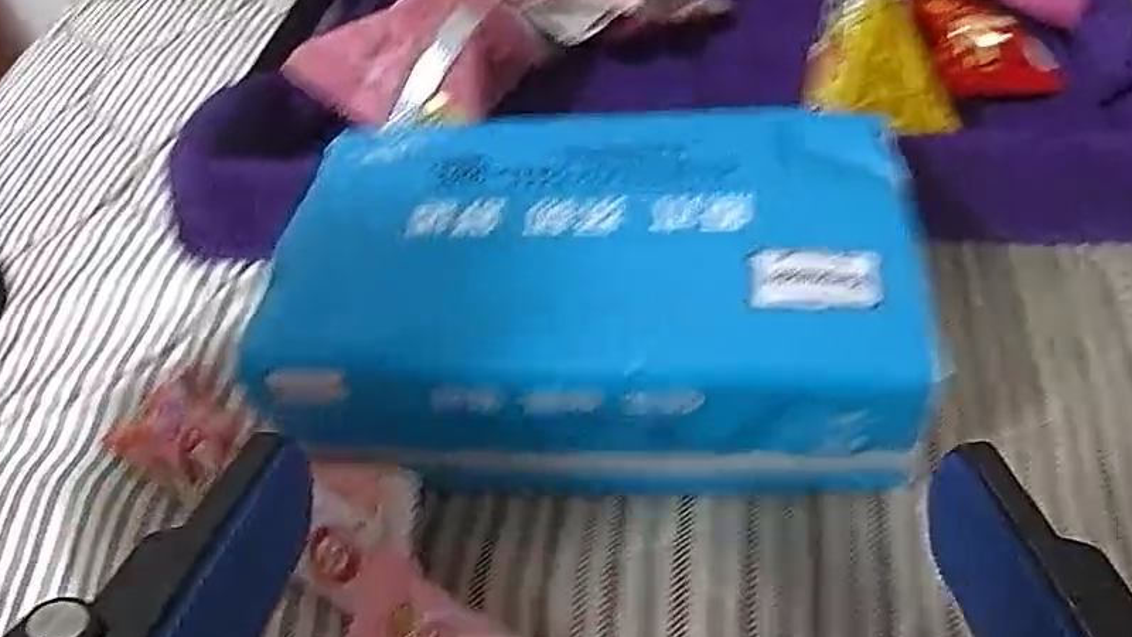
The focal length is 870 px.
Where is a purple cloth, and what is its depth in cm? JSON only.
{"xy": [1100, 160], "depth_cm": 23.1}
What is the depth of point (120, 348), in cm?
26.4
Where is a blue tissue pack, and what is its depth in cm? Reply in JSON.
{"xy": [613, 300], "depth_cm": 18.1}
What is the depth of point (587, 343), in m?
0.175
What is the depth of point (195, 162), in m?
0.270
